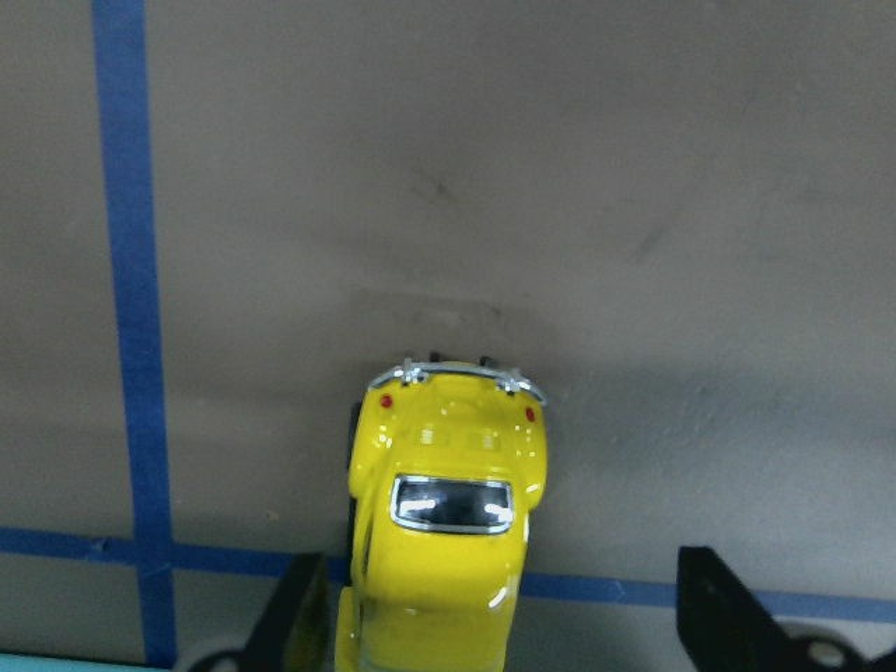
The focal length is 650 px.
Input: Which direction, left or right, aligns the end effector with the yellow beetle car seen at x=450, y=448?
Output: Pretty sure it's left.
